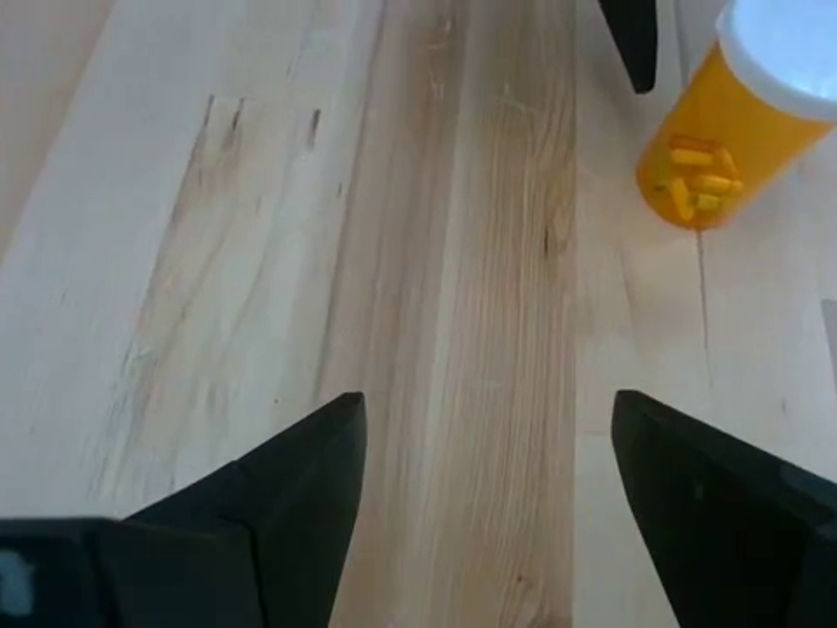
sideways and vertical correction to aim the gripper at the white cap? No need to be exact. Spell it out.
right: eighty-two millimetres; up: seventy-one millimetres
In the direction the fingers point, how far is the white cap ahead of the jaws? No need to be exact. Spell it out.
fifty-nine millimetres
